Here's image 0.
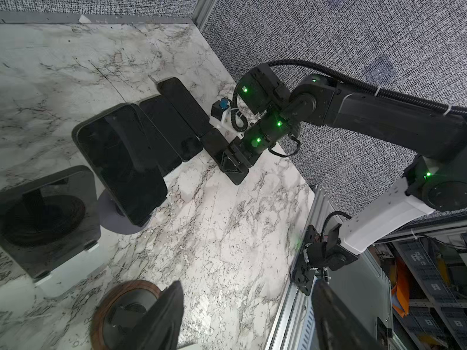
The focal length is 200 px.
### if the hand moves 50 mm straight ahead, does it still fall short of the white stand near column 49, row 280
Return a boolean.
True

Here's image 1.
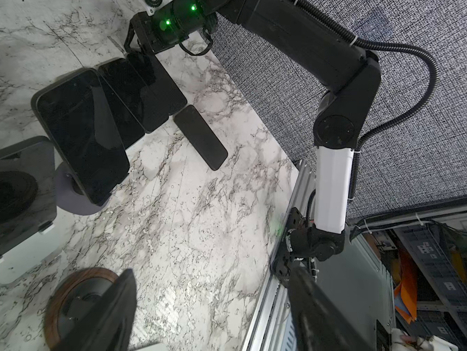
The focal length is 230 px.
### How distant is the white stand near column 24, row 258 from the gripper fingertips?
About 288 mm.

